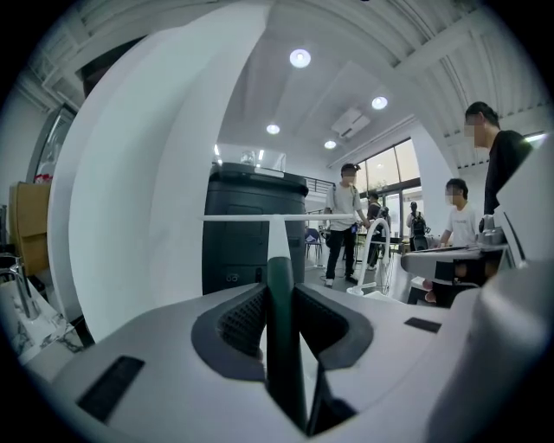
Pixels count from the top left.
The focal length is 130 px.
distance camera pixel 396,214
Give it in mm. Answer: 4327
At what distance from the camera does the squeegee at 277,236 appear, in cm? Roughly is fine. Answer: 14
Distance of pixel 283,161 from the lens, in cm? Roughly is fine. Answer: 583
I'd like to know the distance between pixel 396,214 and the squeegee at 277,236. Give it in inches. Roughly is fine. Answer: 252
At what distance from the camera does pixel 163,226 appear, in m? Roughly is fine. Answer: 0.15
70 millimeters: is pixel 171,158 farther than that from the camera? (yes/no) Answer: Yes.
